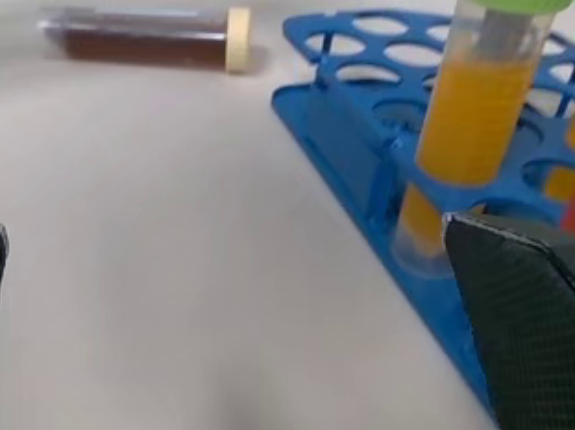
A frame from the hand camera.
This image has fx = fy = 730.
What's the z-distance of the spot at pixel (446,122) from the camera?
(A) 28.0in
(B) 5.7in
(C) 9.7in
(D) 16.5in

C

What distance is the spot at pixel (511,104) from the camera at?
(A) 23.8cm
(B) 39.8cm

A

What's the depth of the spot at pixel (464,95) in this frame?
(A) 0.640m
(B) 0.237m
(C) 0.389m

B

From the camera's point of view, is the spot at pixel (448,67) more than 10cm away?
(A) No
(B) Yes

B

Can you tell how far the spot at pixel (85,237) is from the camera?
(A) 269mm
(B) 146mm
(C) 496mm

A

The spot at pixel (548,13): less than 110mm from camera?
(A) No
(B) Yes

A

